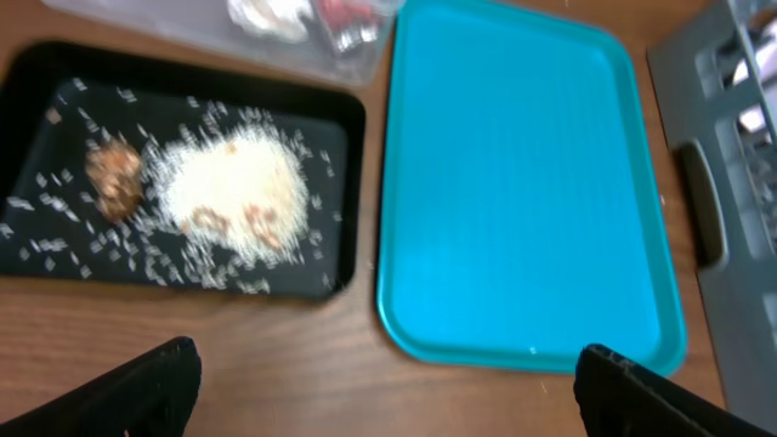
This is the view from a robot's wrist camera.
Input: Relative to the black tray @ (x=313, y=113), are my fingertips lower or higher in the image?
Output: lower
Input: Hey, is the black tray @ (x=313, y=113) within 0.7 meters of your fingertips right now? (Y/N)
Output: Y
